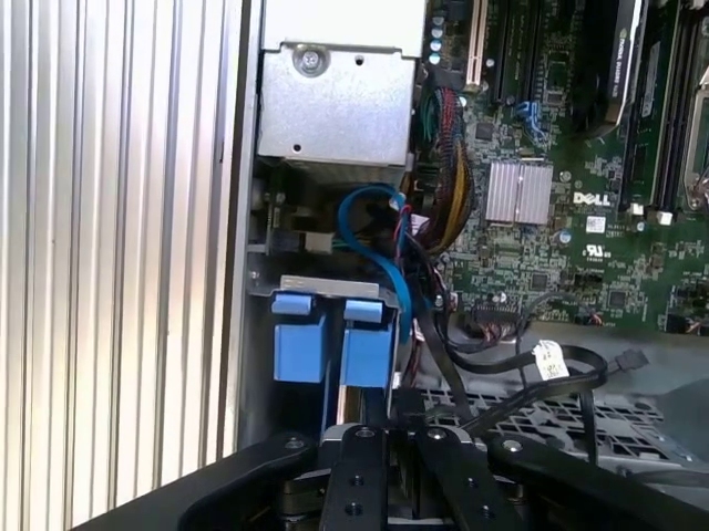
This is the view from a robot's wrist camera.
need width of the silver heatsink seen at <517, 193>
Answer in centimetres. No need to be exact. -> approx. 4 centimeters
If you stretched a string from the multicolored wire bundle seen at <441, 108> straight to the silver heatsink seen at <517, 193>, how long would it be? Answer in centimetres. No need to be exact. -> approx. 10 centimeters
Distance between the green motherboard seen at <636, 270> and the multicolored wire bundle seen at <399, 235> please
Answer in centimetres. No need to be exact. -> approx. 20 centimeters
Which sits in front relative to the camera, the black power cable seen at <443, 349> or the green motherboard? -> the black power cable
